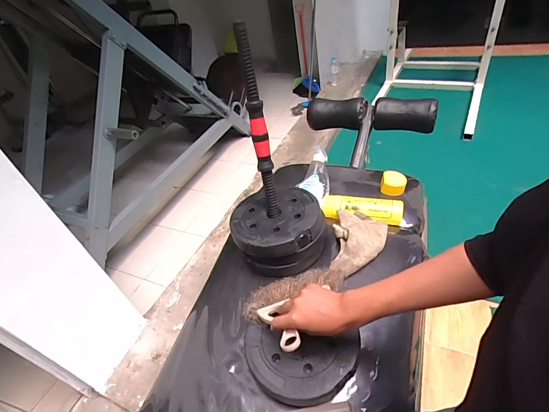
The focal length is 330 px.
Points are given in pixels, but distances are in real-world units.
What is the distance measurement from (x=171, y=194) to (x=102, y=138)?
2.347 feet

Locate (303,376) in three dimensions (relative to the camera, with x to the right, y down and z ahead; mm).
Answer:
(45, 263, 513)

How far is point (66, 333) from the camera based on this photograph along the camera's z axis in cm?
105.4

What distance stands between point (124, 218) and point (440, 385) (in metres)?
1.830

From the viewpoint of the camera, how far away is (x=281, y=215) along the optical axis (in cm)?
68.2

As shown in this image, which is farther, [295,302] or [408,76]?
[408,76]

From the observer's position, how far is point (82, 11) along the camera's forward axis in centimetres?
152.1

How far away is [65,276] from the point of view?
1018mm

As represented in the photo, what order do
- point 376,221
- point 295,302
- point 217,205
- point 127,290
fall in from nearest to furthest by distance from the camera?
point 295,302
point 376,221
point 127,290
point 217,205

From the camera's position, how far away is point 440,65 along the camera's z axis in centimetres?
242.5

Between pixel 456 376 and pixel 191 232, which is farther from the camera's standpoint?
pixel 191 232

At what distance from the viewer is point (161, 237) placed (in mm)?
2158

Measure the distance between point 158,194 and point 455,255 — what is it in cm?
212.3

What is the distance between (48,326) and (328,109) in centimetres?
119.6

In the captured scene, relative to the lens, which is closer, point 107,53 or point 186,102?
point 107,53

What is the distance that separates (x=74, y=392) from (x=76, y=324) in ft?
0.928

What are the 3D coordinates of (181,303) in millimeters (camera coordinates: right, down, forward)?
(-388, 409, 1388)

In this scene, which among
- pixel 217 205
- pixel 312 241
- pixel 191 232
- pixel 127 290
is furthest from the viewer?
pixel 217 205

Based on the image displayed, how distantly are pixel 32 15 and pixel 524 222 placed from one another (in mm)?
2224

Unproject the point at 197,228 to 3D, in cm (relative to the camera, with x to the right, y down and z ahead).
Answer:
(-49.7, 14.7, 214.5)

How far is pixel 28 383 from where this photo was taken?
3.403 ft

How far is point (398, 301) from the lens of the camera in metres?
0.414

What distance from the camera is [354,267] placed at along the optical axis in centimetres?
64.2
